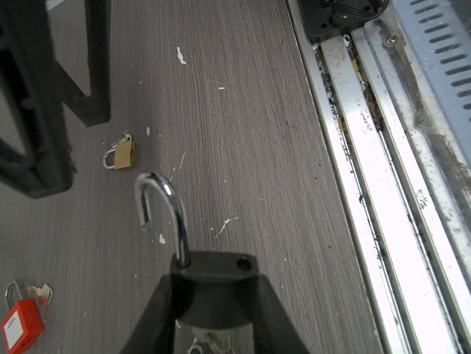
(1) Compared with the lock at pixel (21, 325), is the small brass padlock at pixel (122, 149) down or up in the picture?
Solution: up
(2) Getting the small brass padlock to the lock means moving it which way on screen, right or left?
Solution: left
